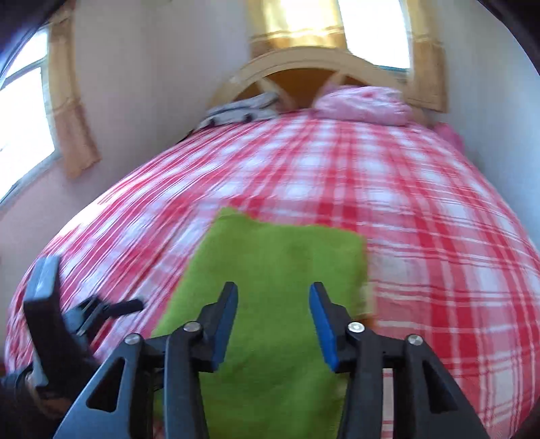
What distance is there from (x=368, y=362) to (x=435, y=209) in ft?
1.20

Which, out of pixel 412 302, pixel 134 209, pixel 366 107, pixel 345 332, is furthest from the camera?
pixel 366 107

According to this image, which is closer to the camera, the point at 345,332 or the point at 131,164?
the point at 345,332

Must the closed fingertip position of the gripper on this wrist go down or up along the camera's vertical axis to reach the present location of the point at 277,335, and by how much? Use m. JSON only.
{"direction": "down", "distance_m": 0.038}

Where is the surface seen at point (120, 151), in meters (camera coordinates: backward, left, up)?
(-1.273, 1.254, 0.671)

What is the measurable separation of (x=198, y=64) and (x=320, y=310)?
6.767ft

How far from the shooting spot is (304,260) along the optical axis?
0.21 meters

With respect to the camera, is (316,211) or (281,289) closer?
(281,289)

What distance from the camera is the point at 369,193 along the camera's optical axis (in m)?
0.35

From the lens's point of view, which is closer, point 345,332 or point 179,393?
point 179,393

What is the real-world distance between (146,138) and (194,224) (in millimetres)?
1755

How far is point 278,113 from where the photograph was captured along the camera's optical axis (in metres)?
1.24

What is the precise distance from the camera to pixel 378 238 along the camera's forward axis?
26.6 cm

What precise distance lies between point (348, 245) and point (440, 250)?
6.14 inches

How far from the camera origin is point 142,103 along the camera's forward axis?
4.453ft

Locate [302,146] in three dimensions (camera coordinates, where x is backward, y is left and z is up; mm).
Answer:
(-614, -97, 272)

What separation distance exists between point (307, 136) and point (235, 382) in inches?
30.13

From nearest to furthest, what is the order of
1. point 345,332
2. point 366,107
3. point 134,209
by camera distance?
point 345,332 → point 134,209 → point 366,107

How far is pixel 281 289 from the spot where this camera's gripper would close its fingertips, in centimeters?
6.1

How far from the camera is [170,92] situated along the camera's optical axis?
4.990ft

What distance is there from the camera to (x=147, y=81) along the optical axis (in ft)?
4.33

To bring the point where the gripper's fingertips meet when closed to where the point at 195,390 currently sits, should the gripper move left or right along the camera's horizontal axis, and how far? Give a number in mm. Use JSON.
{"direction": "left", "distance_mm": 23}

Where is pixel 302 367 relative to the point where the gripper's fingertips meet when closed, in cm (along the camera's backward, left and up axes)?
(1.4, -1.9, -5.3)

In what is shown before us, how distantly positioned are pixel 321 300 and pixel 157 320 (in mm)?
220

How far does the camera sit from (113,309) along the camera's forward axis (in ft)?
0.56

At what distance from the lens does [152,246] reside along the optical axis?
33.1 centimetres

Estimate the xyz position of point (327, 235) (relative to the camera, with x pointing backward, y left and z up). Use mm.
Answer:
(-230, -63, -4)
